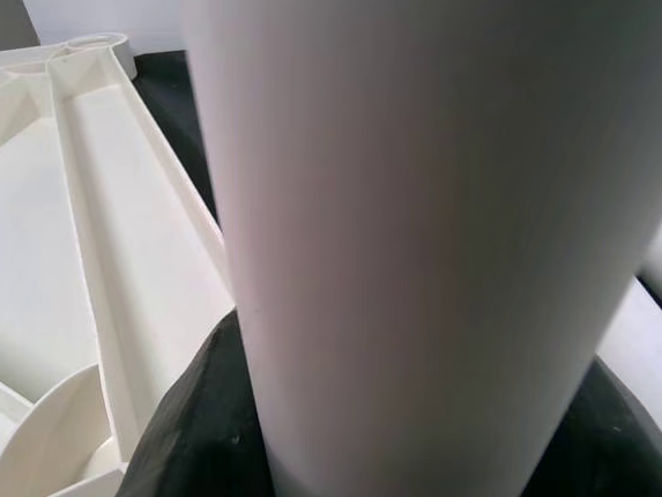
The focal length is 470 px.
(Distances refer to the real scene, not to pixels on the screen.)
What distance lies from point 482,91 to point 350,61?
0.49 inches

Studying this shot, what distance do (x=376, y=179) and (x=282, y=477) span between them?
0.042 meters

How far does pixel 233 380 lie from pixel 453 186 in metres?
0.039

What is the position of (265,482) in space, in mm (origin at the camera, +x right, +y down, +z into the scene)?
(-9, 32, 63)

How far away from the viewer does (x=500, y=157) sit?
1.83 inches

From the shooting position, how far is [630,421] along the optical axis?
2.40 inches

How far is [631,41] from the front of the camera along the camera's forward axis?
4.2 centimetres

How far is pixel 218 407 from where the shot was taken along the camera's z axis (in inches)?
2.37

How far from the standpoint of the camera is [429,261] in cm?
5.2

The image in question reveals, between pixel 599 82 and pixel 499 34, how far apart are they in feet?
0.036

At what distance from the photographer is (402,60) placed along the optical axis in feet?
0.140

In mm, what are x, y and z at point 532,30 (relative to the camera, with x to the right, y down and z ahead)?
(18, -19, 41)

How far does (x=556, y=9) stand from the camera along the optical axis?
0.040 m

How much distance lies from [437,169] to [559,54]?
1.5cm

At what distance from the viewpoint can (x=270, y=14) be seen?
0.044m

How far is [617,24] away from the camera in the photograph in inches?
1.62

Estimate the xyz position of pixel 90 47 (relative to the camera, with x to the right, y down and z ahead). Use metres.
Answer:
(-0.205, -0.171, 0.404)

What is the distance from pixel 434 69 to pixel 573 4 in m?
0.013
